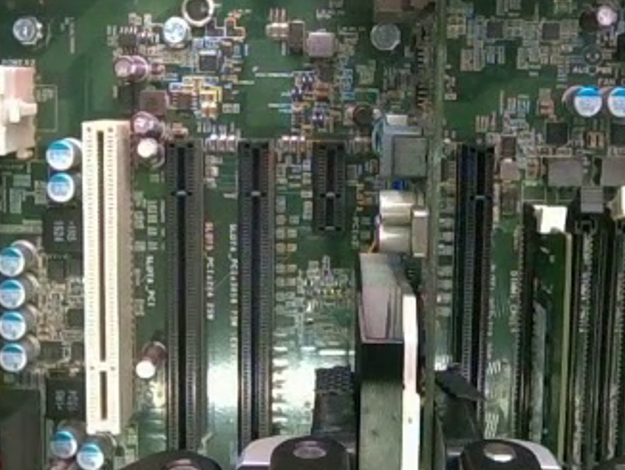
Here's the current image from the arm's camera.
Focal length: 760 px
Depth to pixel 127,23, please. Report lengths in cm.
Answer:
21.0
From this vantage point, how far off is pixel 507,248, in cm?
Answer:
21.6
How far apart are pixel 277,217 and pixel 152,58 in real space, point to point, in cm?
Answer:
5.7
